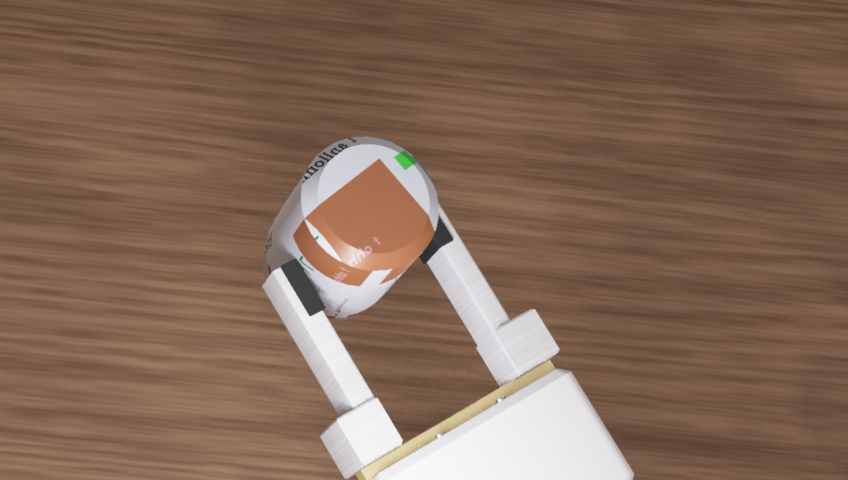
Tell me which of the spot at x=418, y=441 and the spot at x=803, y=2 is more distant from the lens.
The spot at x=803, y=2 is farther.
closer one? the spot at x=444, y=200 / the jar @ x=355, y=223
The jar @ x=355, y=223 sits closer.
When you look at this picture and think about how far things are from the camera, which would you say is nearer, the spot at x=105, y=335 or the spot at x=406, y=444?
Should be the spot at x=406, y=444.
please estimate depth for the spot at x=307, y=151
Its depth is about 107.3 centimetres.
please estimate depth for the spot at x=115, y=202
Its depth is about 104.3 centimetres.
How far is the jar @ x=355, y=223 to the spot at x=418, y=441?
Roughly 10.3 centimetres.
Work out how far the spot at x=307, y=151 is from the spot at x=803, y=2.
The distance is about 34.7 centimetres.
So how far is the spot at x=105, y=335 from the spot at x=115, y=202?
It comes to 8.3 centimetres.
